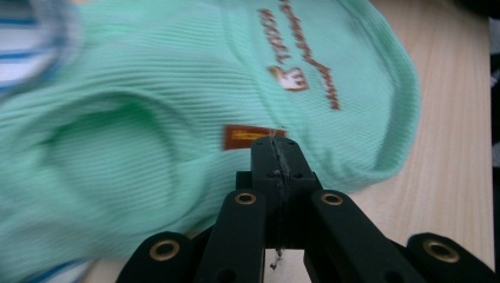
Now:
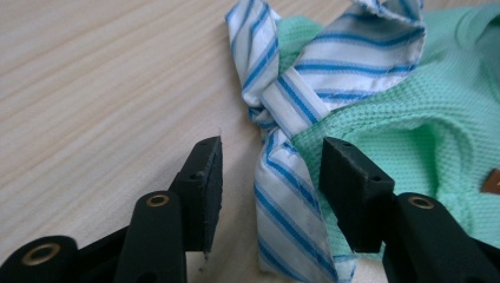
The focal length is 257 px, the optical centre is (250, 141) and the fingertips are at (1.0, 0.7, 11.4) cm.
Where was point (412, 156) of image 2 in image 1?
[147, 133]
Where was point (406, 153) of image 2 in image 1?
[140, 132]
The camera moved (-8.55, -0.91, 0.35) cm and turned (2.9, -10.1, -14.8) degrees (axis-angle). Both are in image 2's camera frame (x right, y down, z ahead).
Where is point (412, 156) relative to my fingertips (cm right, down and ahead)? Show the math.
Match in image 1: (147, 133)
Lens distortion: small
Without the rotation = (147, 133) rotated by (-2.9, 10.1, 14.8) degrees = (200, 127)
Disparity in x = 200 − 412 = -212 px
Pixels from centre = 200 − 250 = -50 px
Depth = (focal length × move right − pixels from centre × move ahead) / disparity = (257 × (-8.55) − (-50) × 0.35) / (-212) = (-2197.35 − (-17.5)) / (-212) = -2179.85 / (-212) = 10.3 cm
Right of the camera = (x − centre x) × depth / focal length = (412 − 250) × 10.3 / 257 = 6.5 cm
Down from the camera = (y − centre y) × depth / focal length = (156 − 141) × 10.3 / 257 = 0.6 cm
From the fingertips = (right, down, depth) − fingertips = (6.5, 0.6, 10.3) − (1.0, 0.7, 11.4) = (5.5, -0.1, -1.1) cm
If I closed now, would that point be between the fingertips? no
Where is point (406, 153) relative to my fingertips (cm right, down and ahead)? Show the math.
Match in image 1: (140, 132)
Lens distortion: small
Without the rotation = (140, 132) rotated by (-2.9, 10.1, 14.8) degrees = (194, 124)
Disparity in x = 194 − 406 = -212 px
Pixels from centre = 194 − 250 = -56 px
Depth = (focal length × move right − pixels from centre × move ahead) / disparity = (257 × (-8.55) − (-56) × 0.35) / (-212) = (-2197.35 − (-19.6)) / (-212) = -2177.75 / (-212) = 10.3 cm
Right of the camera = (x − centre x) × depth / focal length = (406 − 250) × 10.3 / 257 = 6.3 cm
Down from the camera = (y − centre y) × depth / focal length = (153 − 141) × 10.3 / 257 = 0.5 cm
From the fingertips = (right, down, depth) − fingertips = (6.3, 0.5, 10.3) − (1.0, 0.7, 11.4) = (5.3, -0.2, -1.1) cm
If I closed now, would that point be between the fingertips? no
